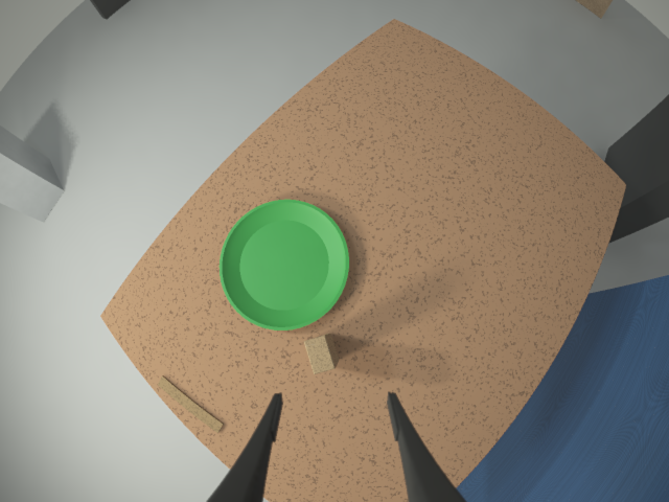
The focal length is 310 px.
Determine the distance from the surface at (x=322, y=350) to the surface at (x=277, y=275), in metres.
0.128
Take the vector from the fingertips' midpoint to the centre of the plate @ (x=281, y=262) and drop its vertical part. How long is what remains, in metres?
0.130
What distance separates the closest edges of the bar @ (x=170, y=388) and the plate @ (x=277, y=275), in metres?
0.136
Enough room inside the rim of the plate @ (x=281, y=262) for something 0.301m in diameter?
no
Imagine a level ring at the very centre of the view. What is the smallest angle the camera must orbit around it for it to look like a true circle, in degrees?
14
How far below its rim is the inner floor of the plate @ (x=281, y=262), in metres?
0.011
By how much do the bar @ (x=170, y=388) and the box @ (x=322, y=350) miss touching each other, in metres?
0.151
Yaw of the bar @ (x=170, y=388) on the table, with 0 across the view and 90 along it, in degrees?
30
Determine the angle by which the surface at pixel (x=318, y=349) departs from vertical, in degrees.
90
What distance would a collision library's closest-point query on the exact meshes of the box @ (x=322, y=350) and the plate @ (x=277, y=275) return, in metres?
0.016
